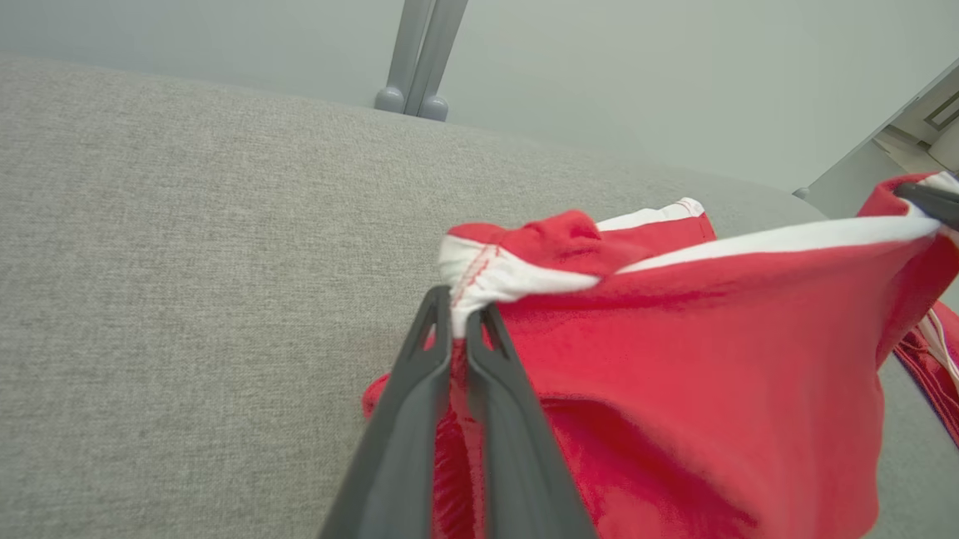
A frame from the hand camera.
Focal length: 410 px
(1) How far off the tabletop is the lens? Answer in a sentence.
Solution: It's 5.8 in up.
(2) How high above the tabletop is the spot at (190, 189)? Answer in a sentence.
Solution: Its height is 0.0 in.
